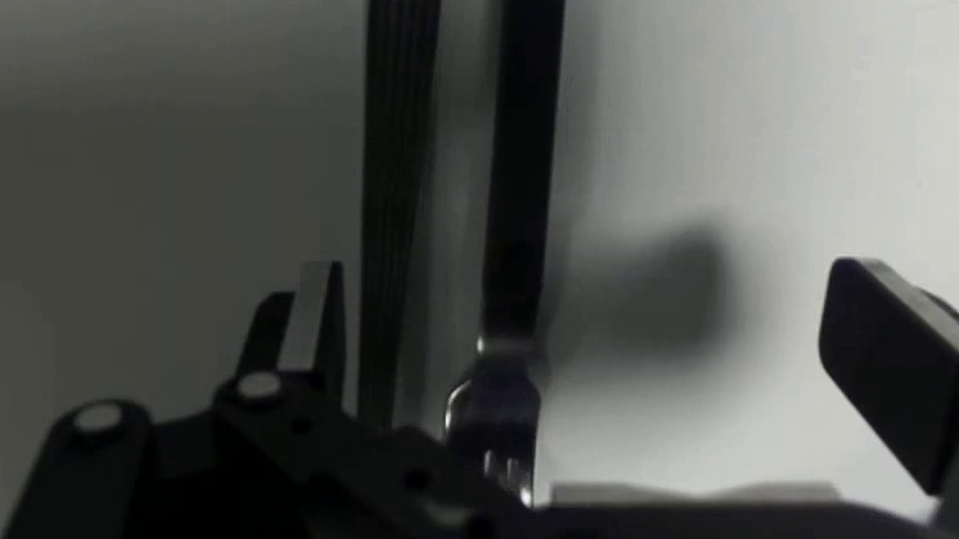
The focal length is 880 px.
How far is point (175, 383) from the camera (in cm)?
19.1
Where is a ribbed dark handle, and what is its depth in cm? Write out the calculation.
Position in the image: (401, 151)
Edges: (361, 198), (425, 201)
Apparent size = sqrt((425 - 361)**2 + (201 - 198)**2) = 64 px
Physical size ~ 1.3 cm
Depth = focal length * physical size / apparent size = 880 * 1.3 / 64 = 17.9 cm
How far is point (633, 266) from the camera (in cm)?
19.0
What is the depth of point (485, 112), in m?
0.175
